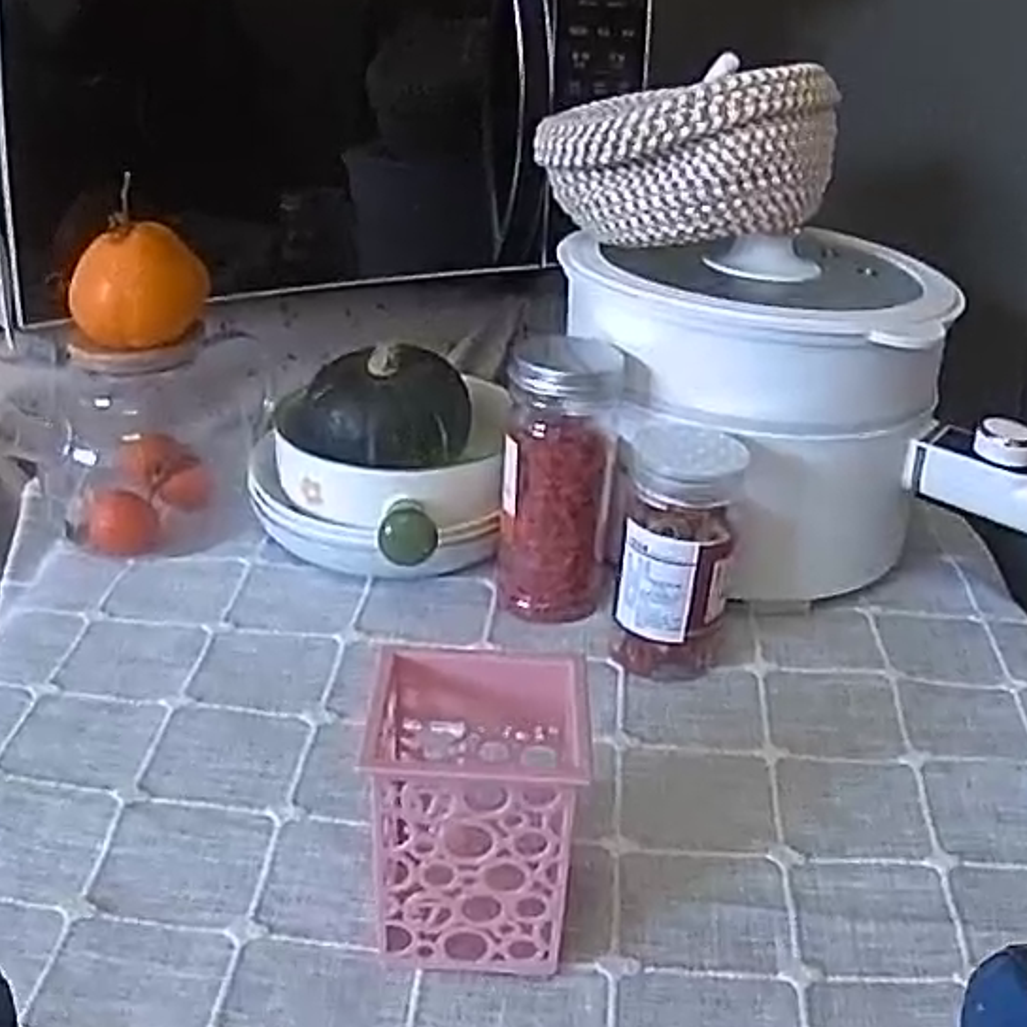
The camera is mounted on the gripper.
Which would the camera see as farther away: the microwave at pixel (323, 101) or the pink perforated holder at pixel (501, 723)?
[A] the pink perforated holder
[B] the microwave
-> [B]
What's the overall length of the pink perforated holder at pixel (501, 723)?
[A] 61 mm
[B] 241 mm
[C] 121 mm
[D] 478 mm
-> [C]
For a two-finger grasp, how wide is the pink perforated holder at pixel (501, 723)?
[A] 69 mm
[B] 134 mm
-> [A]
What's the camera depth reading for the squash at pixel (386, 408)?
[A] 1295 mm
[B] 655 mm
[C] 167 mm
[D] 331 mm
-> [B]
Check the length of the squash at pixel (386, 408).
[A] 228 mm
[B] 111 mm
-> [B]
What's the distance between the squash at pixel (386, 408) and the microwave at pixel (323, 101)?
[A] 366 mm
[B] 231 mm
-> [B]
